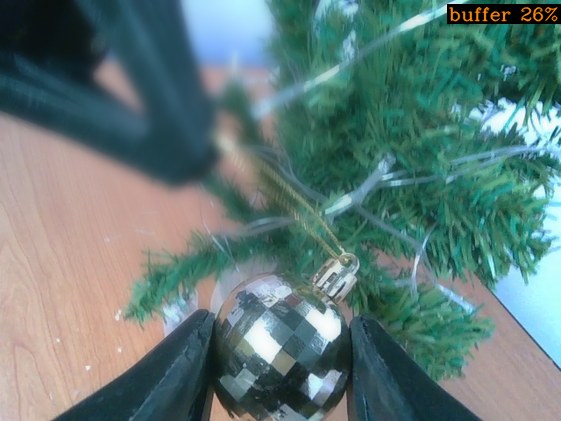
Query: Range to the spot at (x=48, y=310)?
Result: Roughly 31.1 cm.
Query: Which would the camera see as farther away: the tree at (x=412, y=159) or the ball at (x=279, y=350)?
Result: The tree lies farther out.
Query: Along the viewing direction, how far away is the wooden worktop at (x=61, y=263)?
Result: It's 34.2 cm away.
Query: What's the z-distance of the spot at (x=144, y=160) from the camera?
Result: Roughly 8.4 cm from the viewpoint.
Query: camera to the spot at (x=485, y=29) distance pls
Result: The camera is 12.6 cm from the spot at (x=485, y=29).
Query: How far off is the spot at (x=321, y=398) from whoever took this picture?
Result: I'd estimate 7.7 cm.
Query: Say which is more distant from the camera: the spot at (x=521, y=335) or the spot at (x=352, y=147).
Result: That would be the spot at (x=521, y=335).
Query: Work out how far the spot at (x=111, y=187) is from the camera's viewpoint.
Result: The camera is 42.2 cm from the spot at (x=111, y=187).
